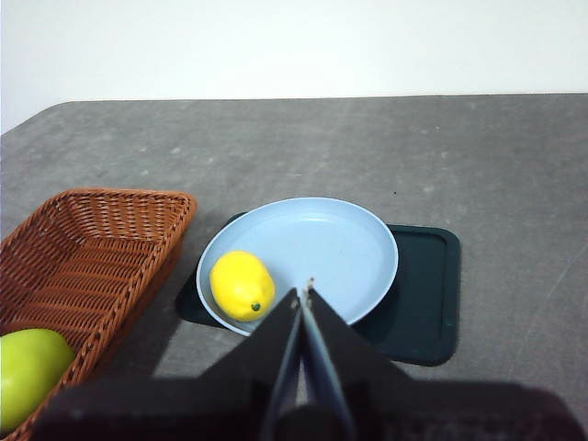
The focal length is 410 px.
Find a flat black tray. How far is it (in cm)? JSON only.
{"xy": [423, 294], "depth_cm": 38.4}
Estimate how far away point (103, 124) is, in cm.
80.6
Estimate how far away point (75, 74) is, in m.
0.881
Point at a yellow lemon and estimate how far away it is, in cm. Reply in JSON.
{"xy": [241, 284], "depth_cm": 35.2}
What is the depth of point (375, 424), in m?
0.053
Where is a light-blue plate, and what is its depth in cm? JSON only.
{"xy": [340, 239], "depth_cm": 44.3}
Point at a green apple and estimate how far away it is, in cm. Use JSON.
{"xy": [28, 372], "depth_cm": 30.0}
